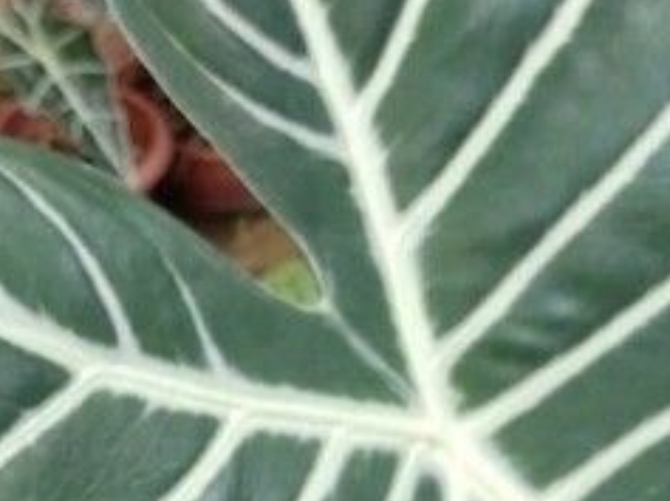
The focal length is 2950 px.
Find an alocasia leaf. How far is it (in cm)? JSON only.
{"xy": [60, 77], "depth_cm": 178.4}
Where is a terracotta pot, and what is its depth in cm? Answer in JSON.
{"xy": [139, 137], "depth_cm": 201.9}
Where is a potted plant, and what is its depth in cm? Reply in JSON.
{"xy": [106, 75], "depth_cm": 180.7}
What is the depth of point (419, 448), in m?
1.174
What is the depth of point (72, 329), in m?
1.119
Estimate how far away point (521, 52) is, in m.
1.174
